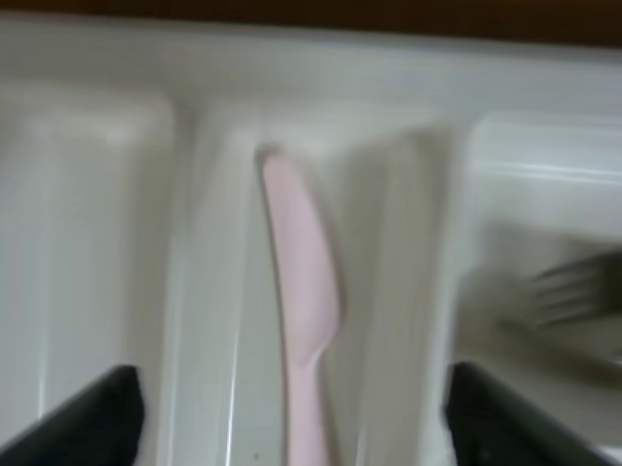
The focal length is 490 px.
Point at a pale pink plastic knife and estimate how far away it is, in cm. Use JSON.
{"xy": [308, 291], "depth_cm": 19.2}
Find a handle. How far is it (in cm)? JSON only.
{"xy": [308, 456], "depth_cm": 19.7}
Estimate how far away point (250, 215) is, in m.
0.190
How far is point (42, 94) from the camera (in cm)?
16.8
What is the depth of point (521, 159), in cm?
17.9
